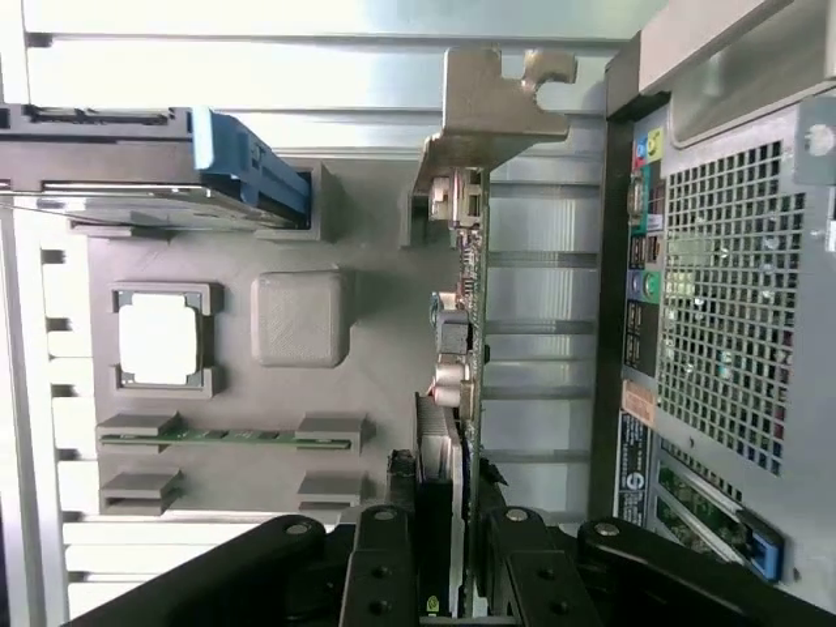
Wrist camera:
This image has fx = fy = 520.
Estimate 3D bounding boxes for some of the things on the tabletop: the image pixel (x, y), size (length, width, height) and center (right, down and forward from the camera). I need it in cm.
- gray component tray: [139, 491], [3.6, 1.7, 3.2], [-15.9, 10.1, 29.6] cm
- gray component tray: [207, 298], [5.9, 1.8, 2.0], [-14.0, -0.9, 29.2] cm
- gray component tray: [209, 383], [5.8, 1.9, 2.2], [-14.2, 3.8, 29.5] cm
- gray component tray: [353, 427], [3.7, 1.5, 3.1], [-4.7, 6.4, 29.4] cm
- gray component tray: [315, 487], [3.5, 1.0, 2.9], [-5.0, 10.0, 29.8] cm

